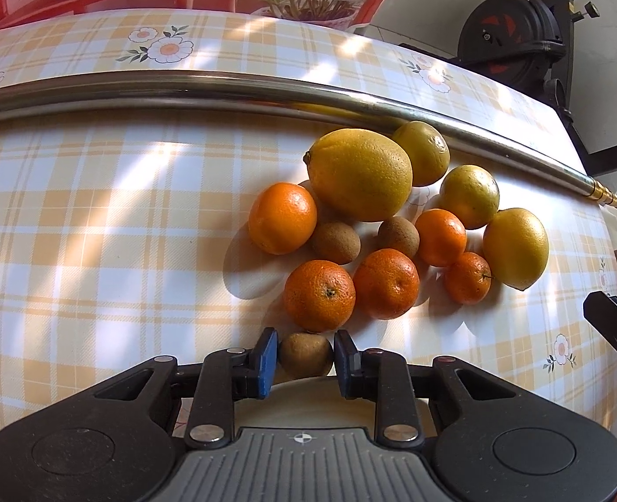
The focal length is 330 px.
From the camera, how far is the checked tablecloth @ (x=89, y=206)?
around 16.6cm

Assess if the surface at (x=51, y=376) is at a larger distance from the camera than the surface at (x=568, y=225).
no

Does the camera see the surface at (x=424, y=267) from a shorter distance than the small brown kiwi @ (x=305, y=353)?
no

